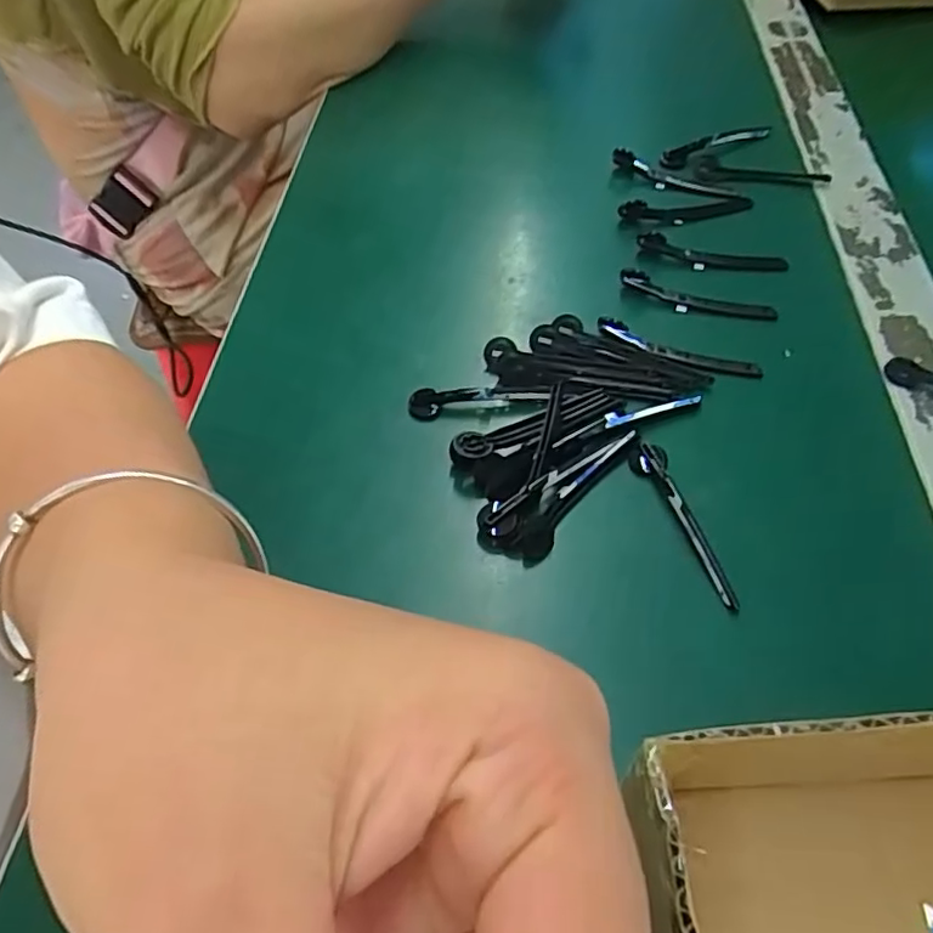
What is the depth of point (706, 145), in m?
0.404
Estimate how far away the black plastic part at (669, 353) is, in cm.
30.9
